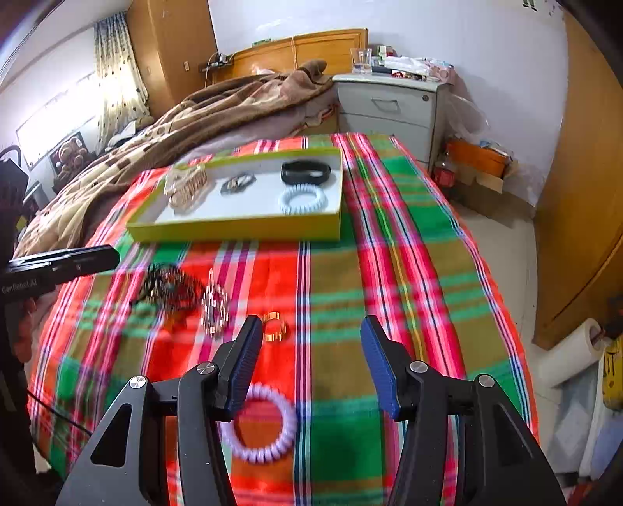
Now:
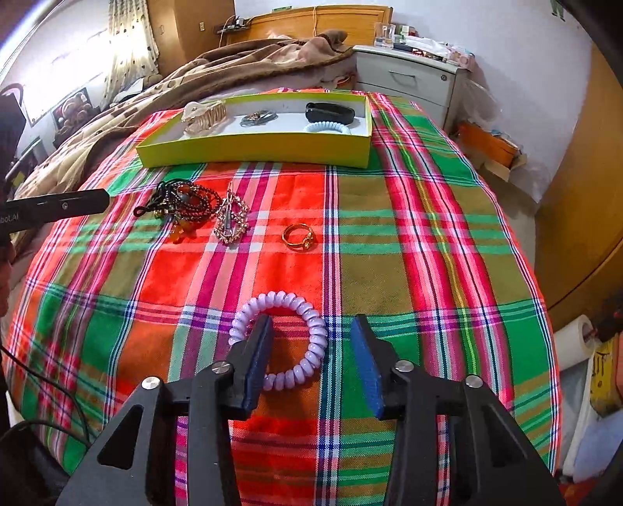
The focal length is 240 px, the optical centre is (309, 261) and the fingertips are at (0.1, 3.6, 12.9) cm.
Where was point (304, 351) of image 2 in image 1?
[278, 433]
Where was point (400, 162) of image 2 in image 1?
[374, 226]
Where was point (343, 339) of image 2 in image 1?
[311, 422]
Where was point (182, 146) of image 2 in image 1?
[166, 228]
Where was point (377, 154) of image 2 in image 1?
[351, 219]
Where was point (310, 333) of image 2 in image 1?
[283, 420]
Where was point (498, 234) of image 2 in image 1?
[477, 293]
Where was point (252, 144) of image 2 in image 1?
[229, 228]
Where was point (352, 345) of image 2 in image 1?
[320, 426]
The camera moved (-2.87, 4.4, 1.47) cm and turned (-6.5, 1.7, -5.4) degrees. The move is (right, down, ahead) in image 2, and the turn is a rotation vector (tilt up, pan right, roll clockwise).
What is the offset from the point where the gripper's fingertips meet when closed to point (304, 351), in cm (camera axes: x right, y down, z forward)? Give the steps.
Same point in image 1: (278, 433)
Lens distortion: too large to triangulate
Depth ≈ 11.8 cm
Right of the camera ≈ -0.3 cm
Down from the camera ≈ 4.6 cm
Offset = (right, down, depth) - fingertips = (-0.3, 4.6, 11.8) - (0.1, 3.6, 12.9) = (-0.4, 1.0, -1.1) cm
If I closed now, would that point be between the fingertips? yes
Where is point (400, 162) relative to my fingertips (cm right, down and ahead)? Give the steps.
Same point in image 1: (374, 226)
Lens distortion: too large to triangulate
Depth ≈ 21.4 cm
Right of the camera ≈ 9.0 cm
Down from the camera ≈ -9.9 cm
Offset = (right, down, depth) - fingertips = (9.0, -9.9, 21.4) - (0.1, 3.6, 12.9) = (8.9, -13.5, 8.5) cm
If I closed now, would that point be between the fingertips? no
